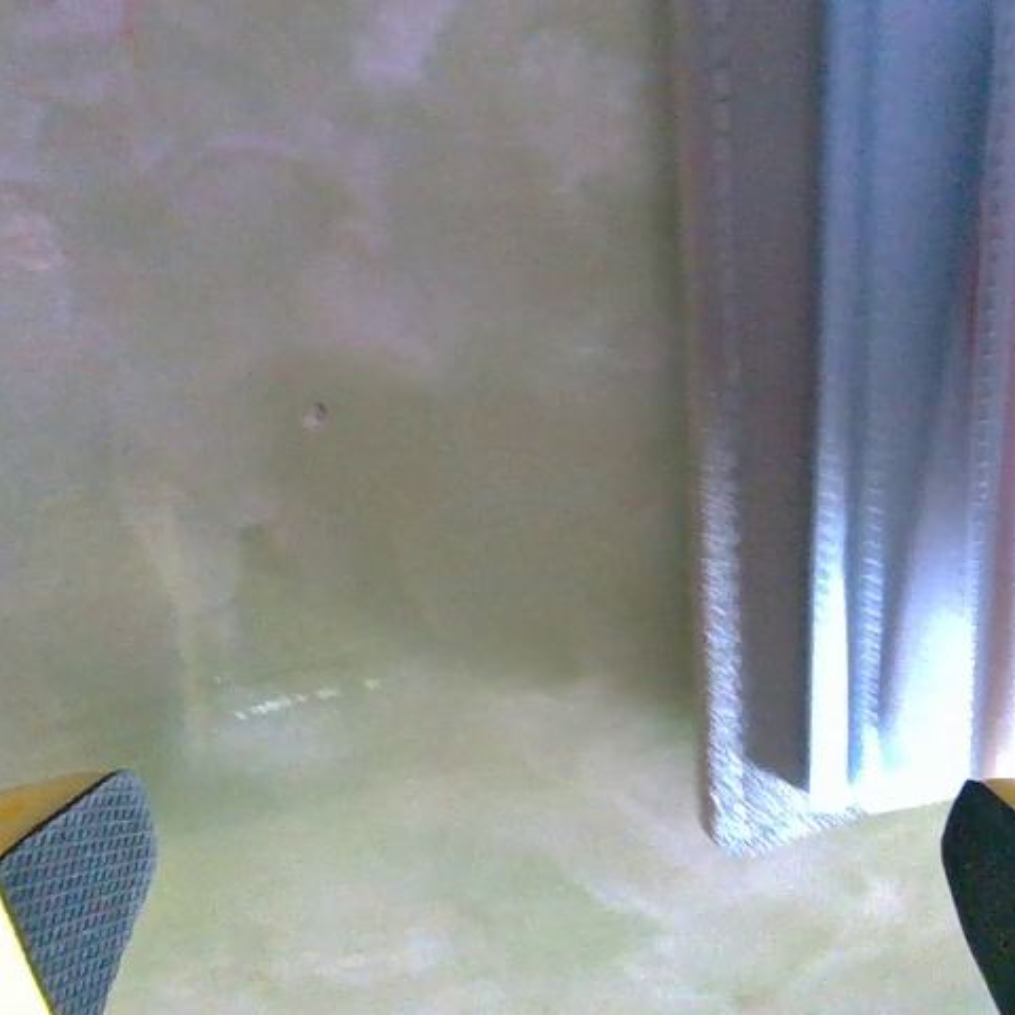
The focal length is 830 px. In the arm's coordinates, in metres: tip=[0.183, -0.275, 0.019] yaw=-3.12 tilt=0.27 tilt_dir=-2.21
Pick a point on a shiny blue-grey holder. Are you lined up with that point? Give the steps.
Shiny blue-grey holder: at (857, 508)
Where the gripper would land: (537, 726)
Gap right in the image ≈ 0.033 m
Gap up in the image ≈ 0.030 m
Image right, in the arm's axes = (cos(yaw), sin(yaw)) = (cos(-3.12), sin(-3.12)) = (-1.000, -0.022)
Image up, in the arm's axes = (-sin(yaw), cos(yaw)) = (0.022, -1.000)
Move = gap right * image right + gap up * image up = 0.033 * (-1.000, -0.022) + 0.030 * (0.022, -1.000) = (-0.032, -0.031) m
New position = tip + move = (0.183, -0.275) + (-0.032, -0.031) = (0.151, -0.306) m
Distance to move = sqrt((-0.032)^2 + (-0.031)^2) = 0.045 m
Lined up (within 0.02 m)? 0.045 >= 0.02, so no
